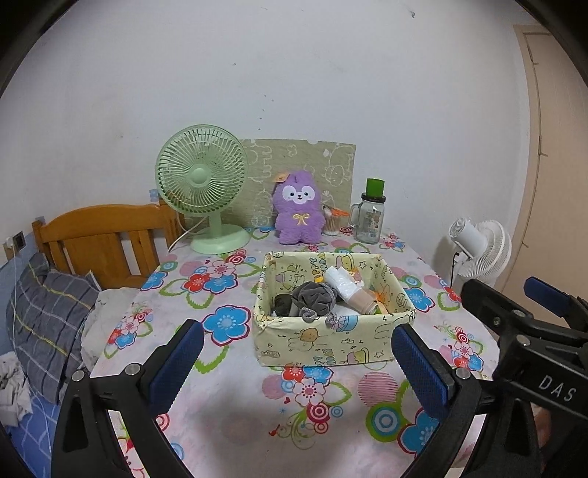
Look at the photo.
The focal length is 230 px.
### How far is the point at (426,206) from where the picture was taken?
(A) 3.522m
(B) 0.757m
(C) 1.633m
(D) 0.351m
(B) 0.757m

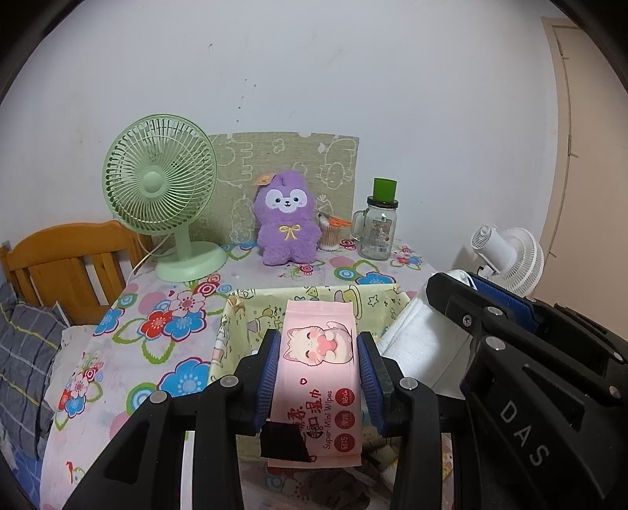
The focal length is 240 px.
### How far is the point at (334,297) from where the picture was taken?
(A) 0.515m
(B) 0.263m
(B) 0.263m

